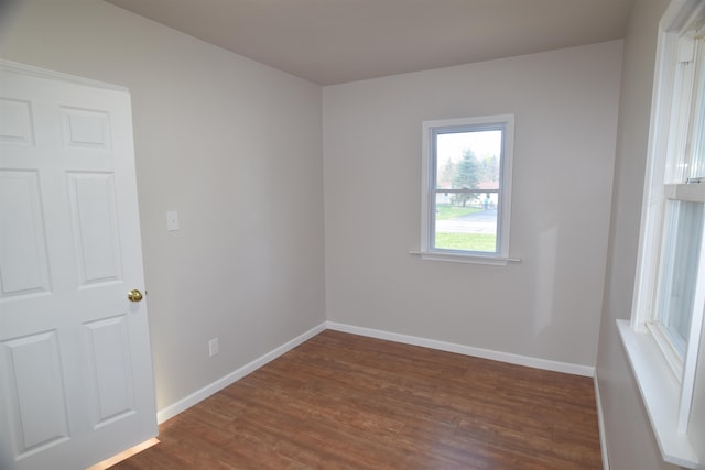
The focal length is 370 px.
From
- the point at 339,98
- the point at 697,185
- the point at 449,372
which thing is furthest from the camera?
the point at 339,98

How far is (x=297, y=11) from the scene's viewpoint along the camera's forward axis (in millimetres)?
2191

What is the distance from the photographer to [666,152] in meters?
1.43

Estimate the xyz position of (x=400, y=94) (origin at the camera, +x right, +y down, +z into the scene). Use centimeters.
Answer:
(45, -134, 348)

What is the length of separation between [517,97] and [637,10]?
1011mm

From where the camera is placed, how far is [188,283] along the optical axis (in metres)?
2.64

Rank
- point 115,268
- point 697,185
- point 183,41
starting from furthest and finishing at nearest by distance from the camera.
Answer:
point 183,41 > point 115,268 > point 697,185

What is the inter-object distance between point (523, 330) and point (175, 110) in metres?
3.26

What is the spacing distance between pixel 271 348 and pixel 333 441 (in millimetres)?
1318

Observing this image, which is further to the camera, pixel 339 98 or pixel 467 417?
pixel 339 98

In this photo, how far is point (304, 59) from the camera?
302cm

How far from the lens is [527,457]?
6.98 ft

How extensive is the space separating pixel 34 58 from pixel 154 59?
2.14ft

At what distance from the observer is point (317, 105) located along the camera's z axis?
150 inches

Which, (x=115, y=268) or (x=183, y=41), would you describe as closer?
(x=115, y=268)

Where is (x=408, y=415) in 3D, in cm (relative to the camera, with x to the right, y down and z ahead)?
(38, 125, 254)

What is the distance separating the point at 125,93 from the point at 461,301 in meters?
3.03

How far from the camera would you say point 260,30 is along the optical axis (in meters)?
2.44

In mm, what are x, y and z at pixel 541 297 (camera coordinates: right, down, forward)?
(1607, 534, 3127)

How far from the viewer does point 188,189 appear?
2.59 m

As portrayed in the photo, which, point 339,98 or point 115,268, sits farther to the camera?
point 339,98

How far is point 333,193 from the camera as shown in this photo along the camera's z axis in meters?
3.95

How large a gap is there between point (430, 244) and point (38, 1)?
315 centimetres
